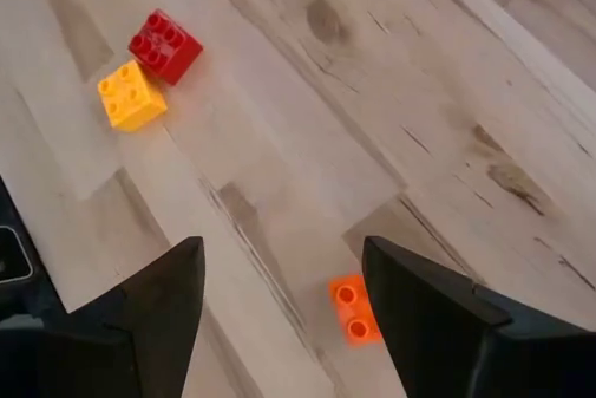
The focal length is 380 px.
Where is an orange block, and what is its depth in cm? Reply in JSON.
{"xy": [352, 310], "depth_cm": 18.0}
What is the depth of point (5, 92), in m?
0.30
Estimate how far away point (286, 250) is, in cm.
21.4
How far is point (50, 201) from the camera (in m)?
0.28
